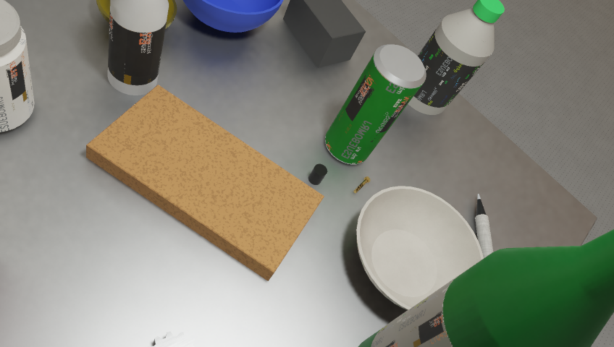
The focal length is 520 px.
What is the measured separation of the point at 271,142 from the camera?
1.807 ft

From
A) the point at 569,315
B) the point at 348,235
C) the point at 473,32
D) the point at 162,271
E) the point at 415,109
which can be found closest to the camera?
the point at 569,315

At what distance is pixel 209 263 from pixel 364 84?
21.5 centimetres

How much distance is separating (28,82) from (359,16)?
438 mm

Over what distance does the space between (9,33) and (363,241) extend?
34.1 cm

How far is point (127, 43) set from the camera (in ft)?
1.537

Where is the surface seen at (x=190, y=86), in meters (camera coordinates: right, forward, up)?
(-0.123, 0.556, 0.092)

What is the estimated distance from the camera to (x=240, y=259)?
460 mm

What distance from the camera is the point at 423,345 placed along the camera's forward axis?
34.3 centimetres

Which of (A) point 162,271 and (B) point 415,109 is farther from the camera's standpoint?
(B) point 415,109

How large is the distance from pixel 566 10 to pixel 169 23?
2.308 meters

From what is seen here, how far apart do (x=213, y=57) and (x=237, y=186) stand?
0.601ft

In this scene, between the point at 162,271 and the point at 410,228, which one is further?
the point at 410,228

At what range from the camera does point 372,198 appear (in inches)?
19.80

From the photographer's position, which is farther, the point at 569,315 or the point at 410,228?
the point at 410,228

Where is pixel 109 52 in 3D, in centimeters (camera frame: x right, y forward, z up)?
(-18.6, 49.4, 11.4)

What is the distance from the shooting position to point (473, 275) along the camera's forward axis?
31.1 cm

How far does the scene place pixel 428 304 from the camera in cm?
35.3

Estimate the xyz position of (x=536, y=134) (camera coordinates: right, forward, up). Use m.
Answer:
(0.788, 1.796, 0.133)

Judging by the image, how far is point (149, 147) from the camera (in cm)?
47.4

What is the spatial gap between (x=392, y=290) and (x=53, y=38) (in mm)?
419

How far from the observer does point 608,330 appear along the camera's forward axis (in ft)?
4.686

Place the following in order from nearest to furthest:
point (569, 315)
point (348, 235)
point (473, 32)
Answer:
1. point (569, 315)
2. point (348, 235)
3. point (473, 32)
